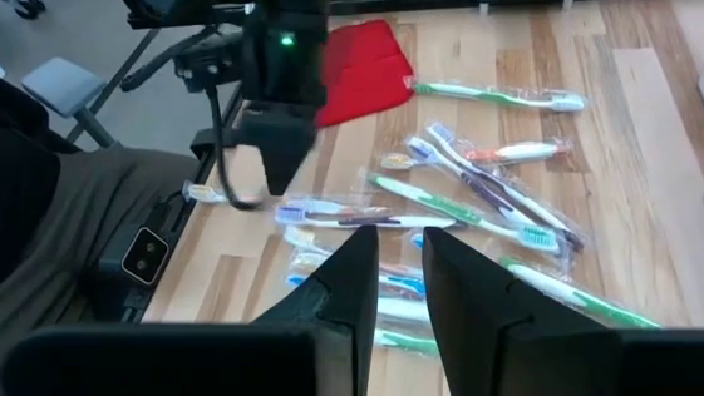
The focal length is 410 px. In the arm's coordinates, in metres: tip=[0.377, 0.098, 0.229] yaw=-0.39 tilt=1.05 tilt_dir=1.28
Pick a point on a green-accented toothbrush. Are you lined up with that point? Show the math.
Green-accented toothbrush: pixel (533, 237)
Spot straight below the gripper: below the picture
Gap right in the picture ~ 0.094 m
Gap up in the picture ~ 0.116 m
Picture right, in the arm's axes = (cos(yaw), sin(yaw)) = (cos(-0.39), sin(-0.39)) = (0.925, -0.380)
Picture up, in the arm's axes = (-sin(yaw), cos(yaw)) = (0.380, 0.925)
Move = gap right * picture right + gap up * picture up = 0.094 * (0.925, -0.380) + 0.116 * (0.380, 0.925) = (0.131, 0.072) m
New position = tip + move = (0.377, 0.098) + (0.131, 0.072) = (0.508, 0.170) m
Length of the move = sqrt(0.131**2 + 0.072**2) = 0.149 m
Lined up (within 0.02 m)? 0.149 >= 0.02, so no
